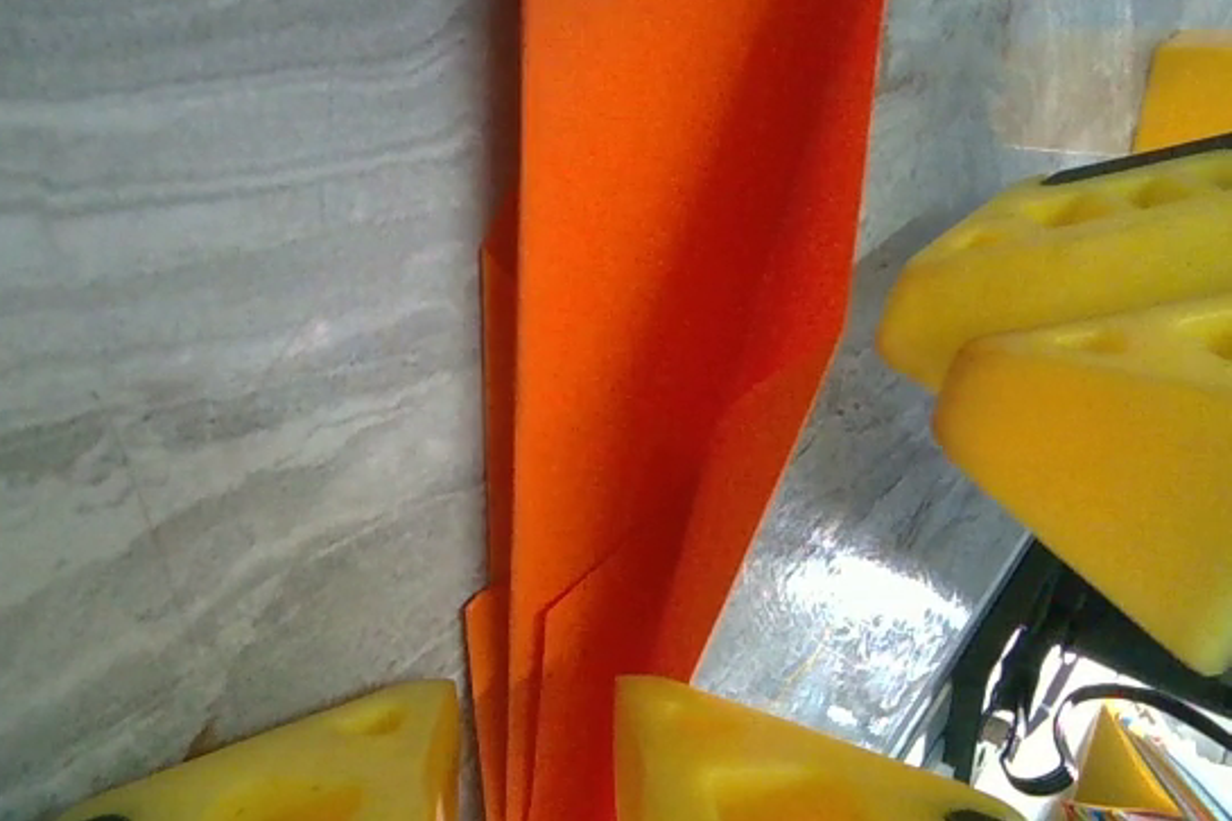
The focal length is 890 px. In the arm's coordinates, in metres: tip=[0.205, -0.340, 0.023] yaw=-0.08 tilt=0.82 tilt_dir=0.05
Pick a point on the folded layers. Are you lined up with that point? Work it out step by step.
Folded layers: at (690, 188)
Spot straight below the gripper: (470, 685)
Error right in the image ≈ 0.034 m
Error up in the image ≈ 0.052 m
Image right, in the arm's axes = (cos(yaw), sin(yaw)) = (cos(-0.08), sin(-0.08)) = (0.997, -0.080)
Image up, in the arm's axes = (-sin(yaw), cos(yaw)) = (0.080, 0.997)
Move = error right · image right + error up · image up = 0.034 · (0.997, -0.080) + 0.052 · (0.080, 0.997) = (0.038, 0.049) m
New position = tip + move = (0.205, -0.340) + (0.038, 0.049) = (0.243, -0.291) m
Distance to move = √(0.038² + 0.049²) = 0.062 m
Lined up (within 0.02 m)? 0.062 ≥ 0.02, so no
